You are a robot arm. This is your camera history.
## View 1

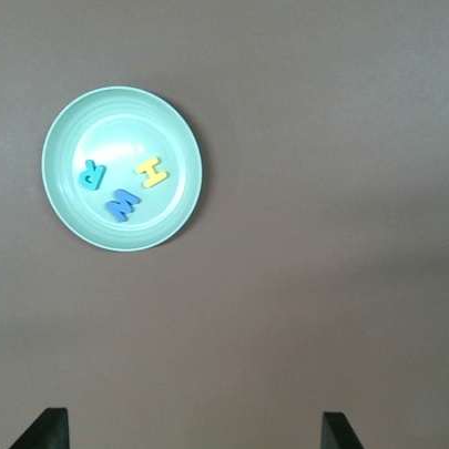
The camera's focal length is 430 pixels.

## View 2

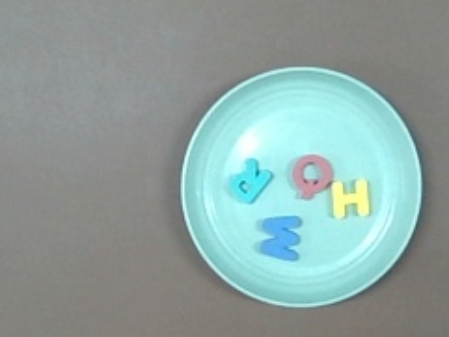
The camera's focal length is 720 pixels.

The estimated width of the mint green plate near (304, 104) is 7.9 inches.
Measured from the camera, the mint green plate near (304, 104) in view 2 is 24.0 inches away.
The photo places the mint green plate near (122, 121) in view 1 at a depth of 21.0 inches.
